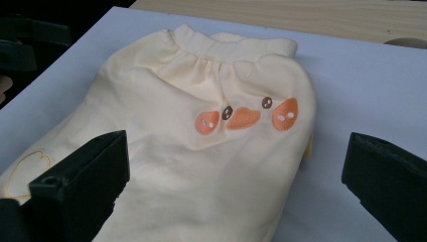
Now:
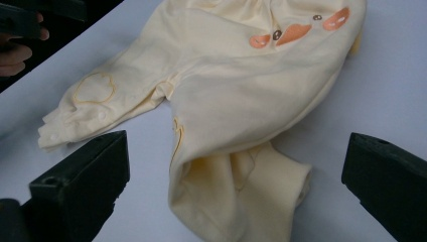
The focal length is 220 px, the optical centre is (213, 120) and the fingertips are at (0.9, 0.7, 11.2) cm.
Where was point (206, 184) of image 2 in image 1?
out of view
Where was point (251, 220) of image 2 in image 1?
out of view
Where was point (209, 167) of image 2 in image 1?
out of view
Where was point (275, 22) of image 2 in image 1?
[224, 97]
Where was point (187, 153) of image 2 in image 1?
out of view
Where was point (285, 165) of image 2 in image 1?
out of view
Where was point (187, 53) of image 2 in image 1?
[134, 128]
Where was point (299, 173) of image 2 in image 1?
out of view
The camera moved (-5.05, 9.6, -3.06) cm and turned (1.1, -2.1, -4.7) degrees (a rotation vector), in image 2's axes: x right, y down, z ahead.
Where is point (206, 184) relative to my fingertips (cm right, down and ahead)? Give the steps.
In image 1: out of view, so can't triangulate
Depth by eye ≈ 12.5 cm
Right of the camera = (x - centre x) × depth / focal length = (206 - 213) × 12.5 / 220 = -0.4 cm
Down from the camera = (y - centre y) × depth / focal length = (184 - 120) × 12.5 / 220 = 3.6 cm
Offset = (right, down, depth) - fingertips = (-0.4, 3.6, 12.5) - (0.9, 0.7, 11.2) = (-1.3, 2.9, 1.3) cm
Between the fingers? no
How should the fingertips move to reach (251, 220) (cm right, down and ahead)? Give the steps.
In image 1: out of view, so can't triangulate
Depth by eye ≈ 13.8 cm
Right of the camera = (x - centre x) × depth / focal length = (251 - 213) × 13.8 / 220 = 2.4 cm
Down from the camera = (y - centre y) × depth / focal length = (220 - 120) × 13.8 / 220 = 6.3 cm
Offset = (right, down, depth) - fingertips = (2.4, 6.3, 13.8) - (0.9, 0.7, 11.2) = (1.5, 5.6, 2.6) cm
Between the fingers? no
